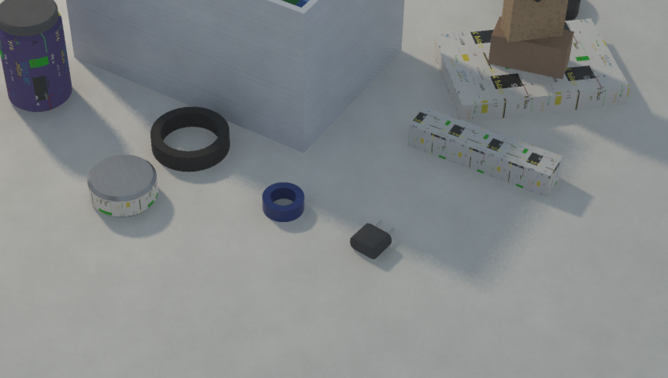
(1) Tell me how far into the scene the jar at (x=34, y=54) sits, measured from the camera. (in metres) Use a full sentence.
Solution: The distance from the camera to the jar at (x=34, y=54) is 1.73 m.
(2) Along the viewing direction, how far away is the box at (x=532, y=53)? (in metres) Use a full sentence.
Solution: In camera coordinates, the box at (x=532, y=53) has a depth of 1.81 m.
(3) How far apart are the jar at (x=34, y=54) and the box at (x=532, y=53) in real space, point to point? (in metres) Use a full sentence.
Solution: The segment joining the jar at (x=34, y=54) and the box at (x=532, y=53) has a length of 0.66 m.
(4) Taking depth into account, what's the distance between the plug at (x=371, y=240) and the point at (x=115, y=168)? (in metres) Reply in plain English.
Solution: Straight-line distance, the plug at (x=371, y=240) to the point at (x=115, y=168): 0.33 m.
(5) Taking depth into account, what's the distance between the point at (x=536, y=134) and the point at (x=377, y=261)? (in metres) Use a full sentence.
Solution: The point at (x=377, y=261) lies at a distance from the point at (x=536, y=134) of about 0.32 m.
(6) Depth of the plug at (x=371, y=240) from the viewer? (in metres) Use a full sentence.
Solution: The camera sees the plug at (x=371, y=240) at a depth of 1.60 m.
(7) Kindly provide the distance between the point at (x=221, y=112) and the point at (x=243, y=122). (in metres) Use a full sentence.
Solution: The segment joining the point at (x=221, y=112) and the point at (x=243, y=122) has a length of 0.04 m.
